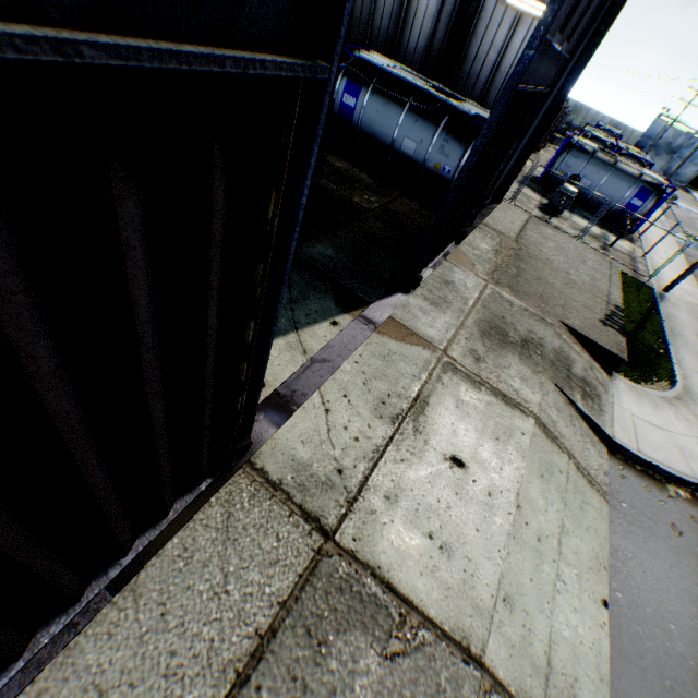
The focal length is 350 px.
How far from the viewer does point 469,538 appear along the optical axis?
16.5ft

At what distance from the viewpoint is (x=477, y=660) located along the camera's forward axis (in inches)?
161

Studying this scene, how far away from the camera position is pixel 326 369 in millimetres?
6242

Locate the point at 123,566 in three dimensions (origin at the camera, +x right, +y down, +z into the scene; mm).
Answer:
(-2306, 2228, 3574)

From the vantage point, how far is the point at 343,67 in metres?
13.4

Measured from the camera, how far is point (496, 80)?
537 inches

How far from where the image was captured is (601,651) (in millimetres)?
5207

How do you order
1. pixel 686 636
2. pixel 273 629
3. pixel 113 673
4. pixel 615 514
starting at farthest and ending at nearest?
1. pixel 615 514
2. pixel 686 636
3. pixel 273 629
4. pixel 113 673

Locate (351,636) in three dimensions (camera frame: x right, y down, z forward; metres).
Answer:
(0.03, 3.18, 3.87)

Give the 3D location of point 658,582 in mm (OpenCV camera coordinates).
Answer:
(5613, 4247, 6336)

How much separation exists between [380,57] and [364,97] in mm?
2462

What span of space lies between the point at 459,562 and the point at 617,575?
3.71 metres

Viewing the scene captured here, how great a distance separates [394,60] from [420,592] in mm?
19048

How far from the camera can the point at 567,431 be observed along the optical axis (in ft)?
25.2

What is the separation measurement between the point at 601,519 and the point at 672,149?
235 feet

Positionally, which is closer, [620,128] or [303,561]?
[303,561]

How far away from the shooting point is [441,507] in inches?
205

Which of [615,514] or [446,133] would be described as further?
[446,133]

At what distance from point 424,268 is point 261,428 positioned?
662 centimetres

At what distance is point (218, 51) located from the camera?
1320mm

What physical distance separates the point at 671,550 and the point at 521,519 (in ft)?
13.4

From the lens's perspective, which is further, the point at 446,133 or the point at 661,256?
the point at 661,256

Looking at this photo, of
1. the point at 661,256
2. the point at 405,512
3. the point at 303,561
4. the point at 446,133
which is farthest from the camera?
the point at 661,256
